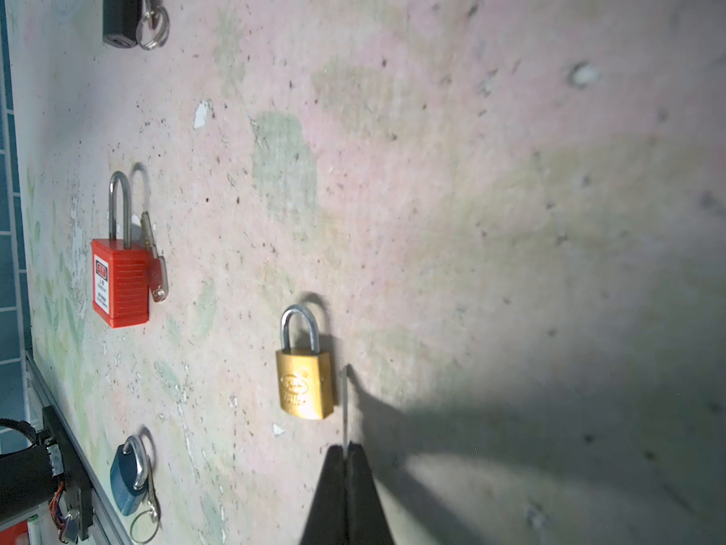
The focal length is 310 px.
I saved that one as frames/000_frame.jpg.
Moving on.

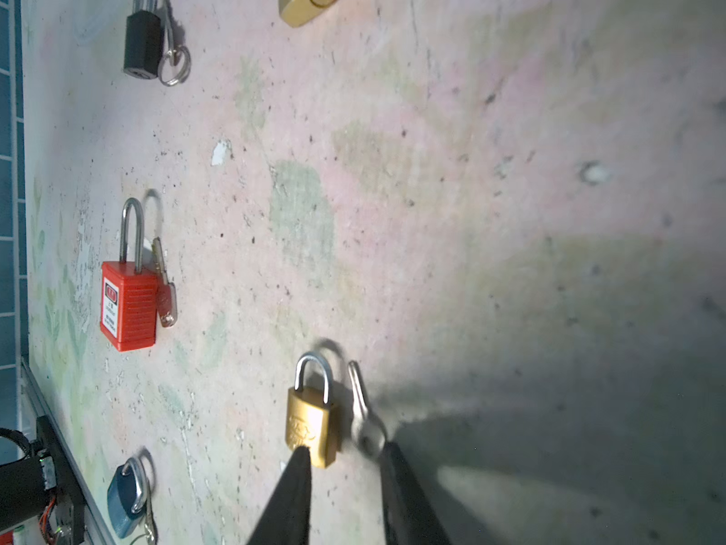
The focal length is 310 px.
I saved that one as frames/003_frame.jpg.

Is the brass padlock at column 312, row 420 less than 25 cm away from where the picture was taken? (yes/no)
yes
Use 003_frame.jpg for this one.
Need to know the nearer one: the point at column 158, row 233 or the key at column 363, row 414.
the key at column 363, row 414
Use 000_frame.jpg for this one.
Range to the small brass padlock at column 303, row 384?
The depth is 10.1 cm.
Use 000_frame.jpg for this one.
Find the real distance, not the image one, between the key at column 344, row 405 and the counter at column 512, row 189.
I get 7.7 cm.
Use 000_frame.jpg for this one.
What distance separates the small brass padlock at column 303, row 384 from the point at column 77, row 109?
Around 32.0 cm.
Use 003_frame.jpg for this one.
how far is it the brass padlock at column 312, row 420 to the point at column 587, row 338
They're about 8.1 cm apart.
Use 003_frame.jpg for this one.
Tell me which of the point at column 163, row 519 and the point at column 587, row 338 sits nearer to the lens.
I'd say the point at column 587, row 338.
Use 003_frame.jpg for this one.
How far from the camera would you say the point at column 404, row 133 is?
It's 9.3 cm away.
